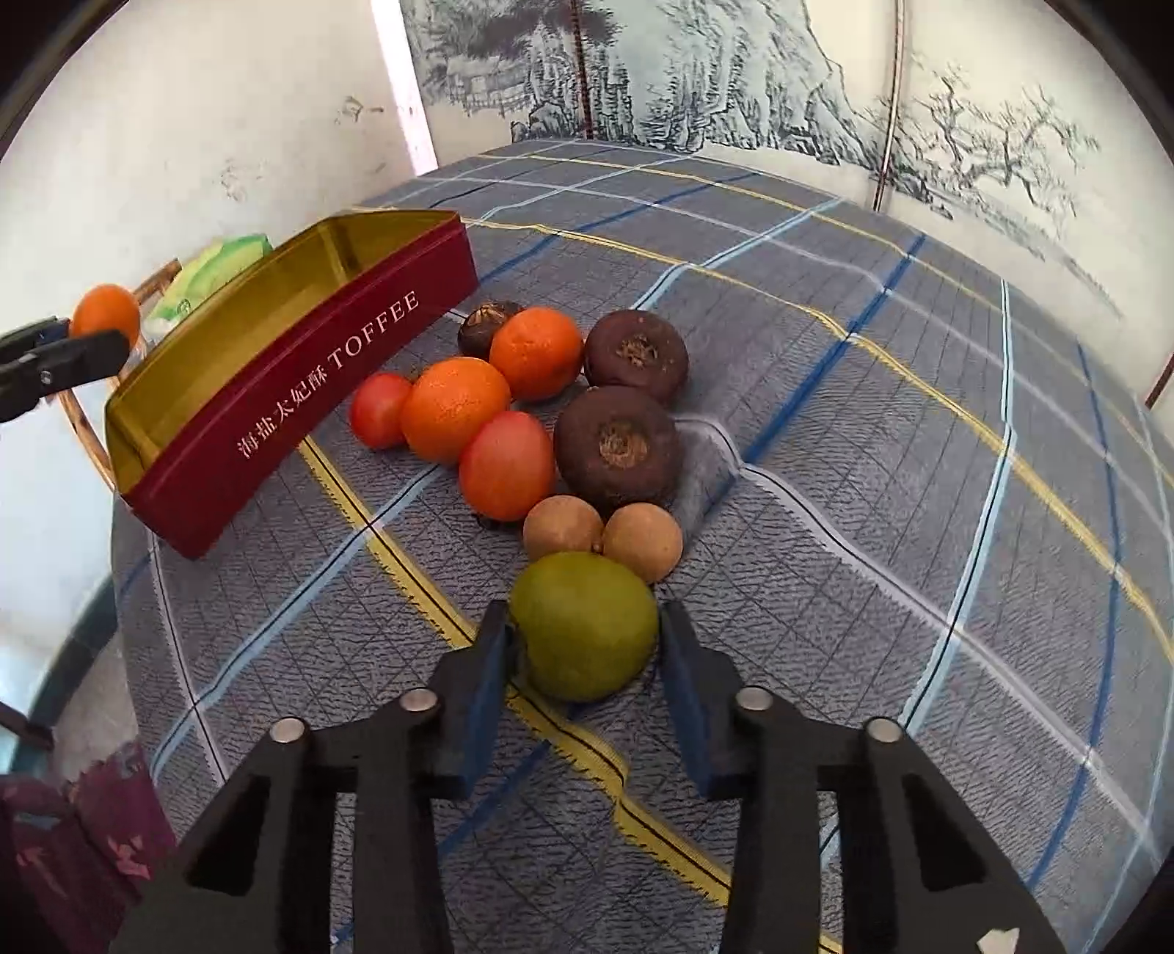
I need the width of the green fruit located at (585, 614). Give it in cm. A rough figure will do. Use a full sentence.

The green fruit located at (585, 614) is approximately 3 centimeters in width.

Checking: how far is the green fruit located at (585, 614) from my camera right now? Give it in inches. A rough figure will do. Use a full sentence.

From where the picture was taken, the green fruit located at (585, 614) is about 4 inches away.

